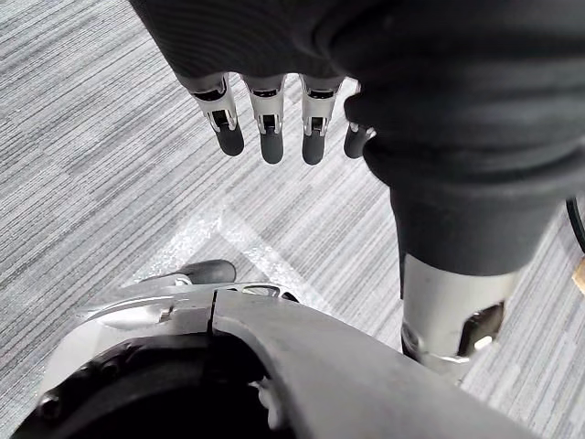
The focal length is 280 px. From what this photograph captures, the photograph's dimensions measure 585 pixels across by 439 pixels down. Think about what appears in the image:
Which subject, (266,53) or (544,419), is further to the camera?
(544,419)

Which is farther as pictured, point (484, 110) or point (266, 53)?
point (266, 53)

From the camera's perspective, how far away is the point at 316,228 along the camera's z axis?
1.962 ft

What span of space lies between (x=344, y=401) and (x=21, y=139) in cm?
66.1

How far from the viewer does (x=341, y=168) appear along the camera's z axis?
627 mm

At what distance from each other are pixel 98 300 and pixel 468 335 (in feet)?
1.884

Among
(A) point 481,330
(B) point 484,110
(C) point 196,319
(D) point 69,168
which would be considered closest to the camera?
(B) point 484,110

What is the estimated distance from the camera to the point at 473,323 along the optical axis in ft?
0.237

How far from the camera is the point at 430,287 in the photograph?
7.2 cm

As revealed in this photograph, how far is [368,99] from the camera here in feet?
0.197

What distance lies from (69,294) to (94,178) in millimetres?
205

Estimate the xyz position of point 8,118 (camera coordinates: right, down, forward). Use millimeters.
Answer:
(-501, -188, 468)

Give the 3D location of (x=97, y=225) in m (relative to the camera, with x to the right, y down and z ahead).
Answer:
(-0.359, -0.005, 0.491)

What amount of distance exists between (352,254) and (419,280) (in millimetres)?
549

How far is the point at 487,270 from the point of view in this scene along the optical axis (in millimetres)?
64

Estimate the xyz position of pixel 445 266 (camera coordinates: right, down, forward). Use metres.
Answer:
(0.035, 0.009, 0.066)

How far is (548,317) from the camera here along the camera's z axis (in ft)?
2.611

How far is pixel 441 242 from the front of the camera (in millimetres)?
64

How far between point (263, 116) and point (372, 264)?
1.707ft

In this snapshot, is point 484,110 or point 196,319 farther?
point 196,319

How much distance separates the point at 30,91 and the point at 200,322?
0.620 m

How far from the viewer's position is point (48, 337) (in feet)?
1.498

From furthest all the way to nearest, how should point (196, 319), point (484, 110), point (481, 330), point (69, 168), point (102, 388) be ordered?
point (69, 168)
point (196, 319)
point (102, 388)
point (481, 330)
point (484, 110)
